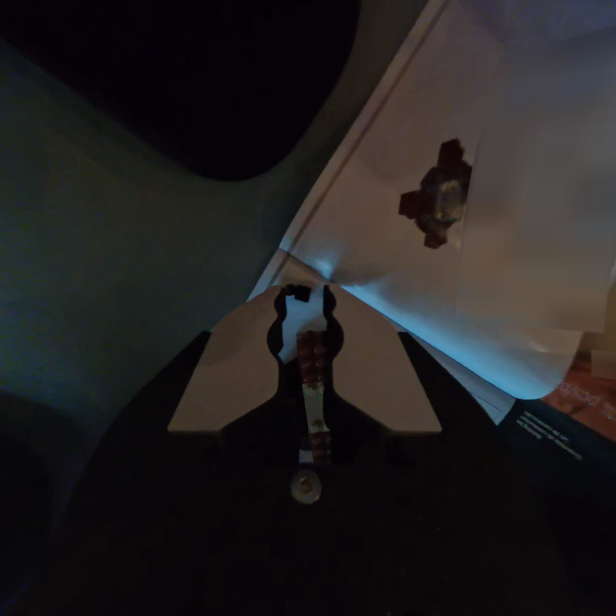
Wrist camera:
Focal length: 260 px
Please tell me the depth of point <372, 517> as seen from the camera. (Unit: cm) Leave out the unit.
4.5
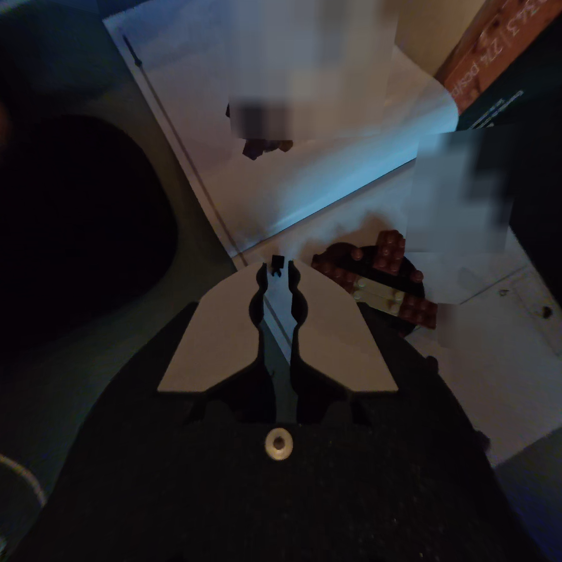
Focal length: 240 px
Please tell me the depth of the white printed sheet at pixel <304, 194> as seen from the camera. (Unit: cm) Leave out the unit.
15.7
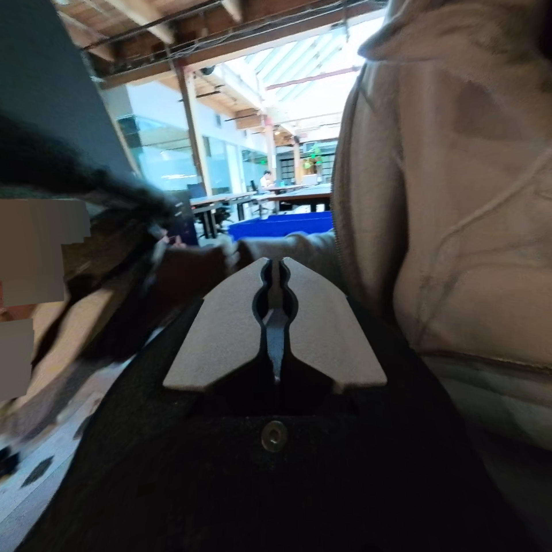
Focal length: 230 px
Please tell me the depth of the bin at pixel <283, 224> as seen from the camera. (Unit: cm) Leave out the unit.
48.8
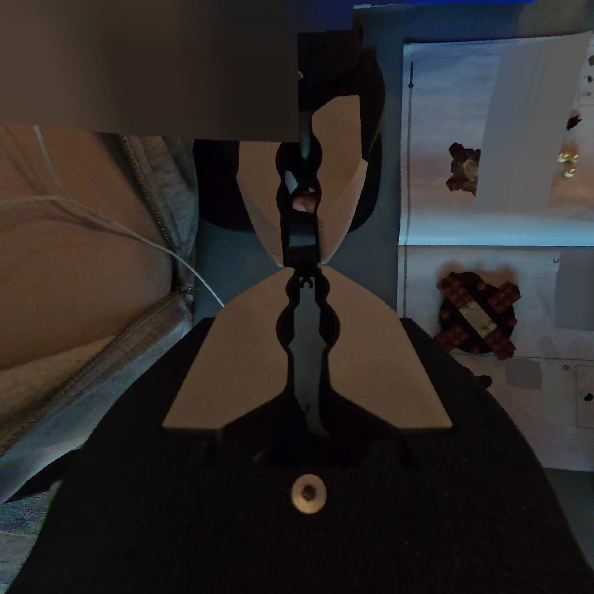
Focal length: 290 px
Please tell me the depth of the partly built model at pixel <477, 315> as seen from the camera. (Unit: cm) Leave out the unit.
25.1
